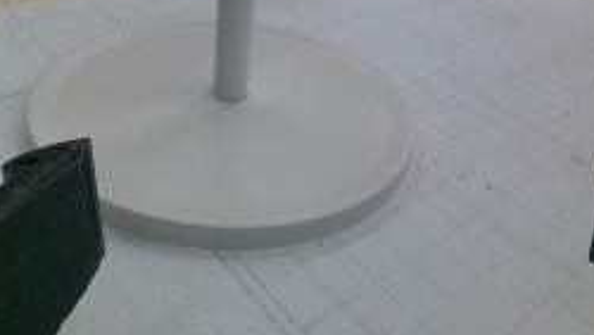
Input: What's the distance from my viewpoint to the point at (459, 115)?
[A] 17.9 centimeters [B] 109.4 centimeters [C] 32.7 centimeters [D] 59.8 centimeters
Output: C
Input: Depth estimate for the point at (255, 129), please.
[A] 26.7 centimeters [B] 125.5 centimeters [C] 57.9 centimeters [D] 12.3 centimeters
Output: A
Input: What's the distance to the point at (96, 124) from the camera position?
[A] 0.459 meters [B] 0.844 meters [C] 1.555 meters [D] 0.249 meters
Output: D
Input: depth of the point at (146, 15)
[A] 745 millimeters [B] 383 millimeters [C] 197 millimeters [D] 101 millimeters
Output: B
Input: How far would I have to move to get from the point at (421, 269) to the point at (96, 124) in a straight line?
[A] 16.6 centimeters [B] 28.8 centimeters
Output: A
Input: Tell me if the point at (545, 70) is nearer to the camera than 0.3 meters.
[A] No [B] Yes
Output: A
